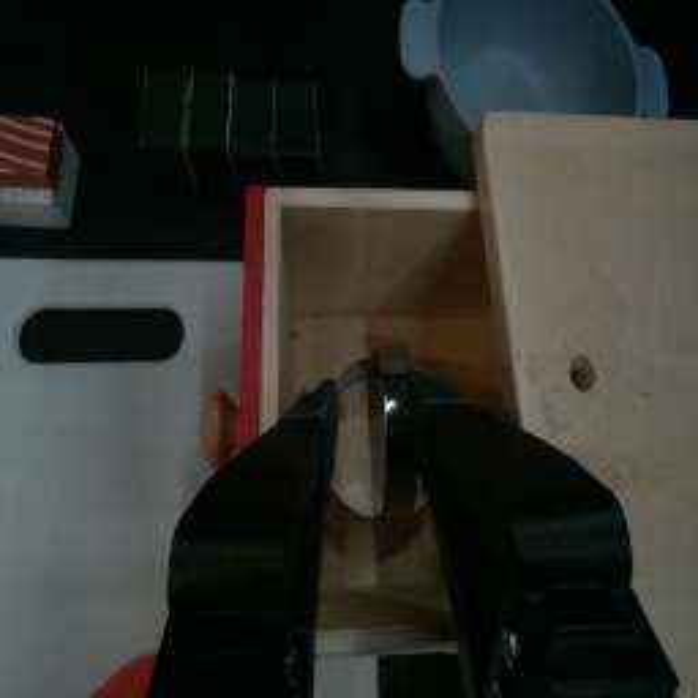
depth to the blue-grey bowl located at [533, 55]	30.4 centimeters
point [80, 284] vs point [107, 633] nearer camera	Point [107, 633]
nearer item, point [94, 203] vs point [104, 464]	Point [104, 464]
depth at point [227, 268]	27.0 centimeters
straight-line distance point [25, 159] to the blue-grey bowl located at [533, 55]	33.4 centimeters
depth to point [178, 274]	26.6 centimeters
